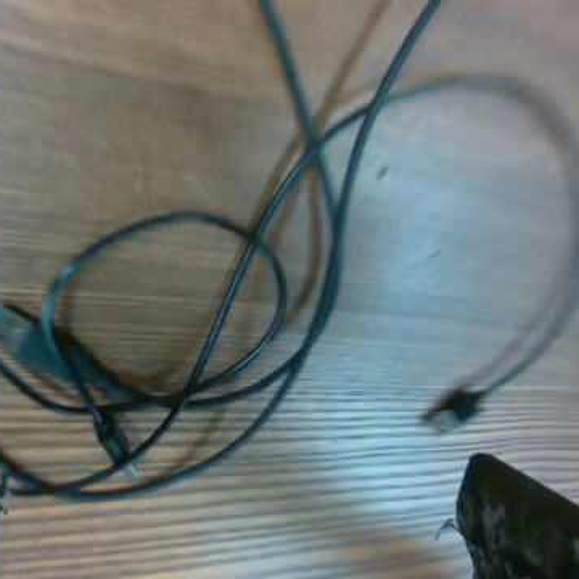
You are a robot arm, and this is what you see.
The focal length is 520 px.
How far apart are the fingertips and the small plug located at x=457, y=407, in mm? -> roughly 237 millimetres
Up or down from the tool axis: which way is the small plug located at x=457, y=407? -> down
